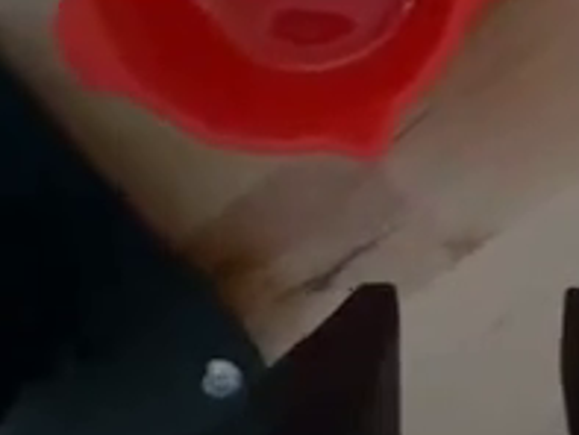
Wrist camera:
i need the depth for the point at (304, 69)
(Unit: mm)
216
Estimate depth: the point at (454, 389). (Unit: mm)
243
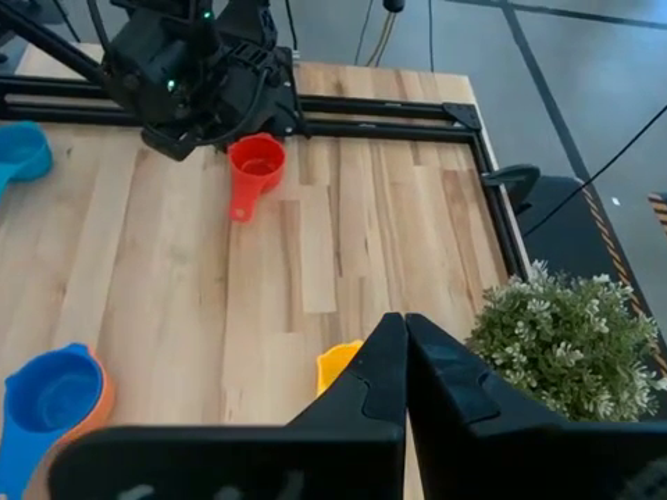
i need the depth for the point at (542, 370)
(Unit: mm)
358
Estimate depth: the point at (420, 271). (Unit: mm)
623
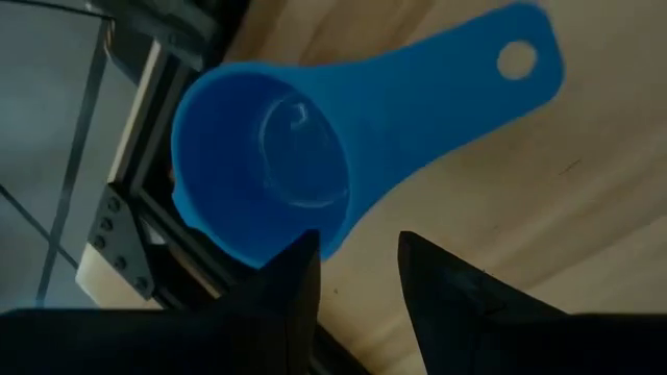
i need the depth for the point at (317, 49)
(Unit: mm)
143
Estimate depth: the point at (82, 35). (Unit: mm)
1377
